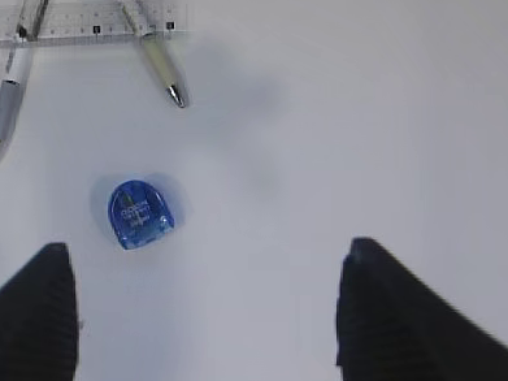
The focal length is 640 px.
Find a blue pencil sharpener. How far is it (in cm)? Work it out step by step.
Position in the image: (142, 220)
Endpoints: (125, 184), (151, 240)
Span in the image = √((151 − 125)² + (240 − 184)²) = 62 px
Physical span ≈ 3.9 cm
Depth = focal length × physical span ÷ span in the image = 640 × 3.9 ÷ 62 = 40.3 cm
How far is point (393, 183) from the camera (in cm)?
41.2
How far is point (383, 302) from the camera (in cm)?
9.3
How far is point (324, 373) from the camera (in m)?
0.393
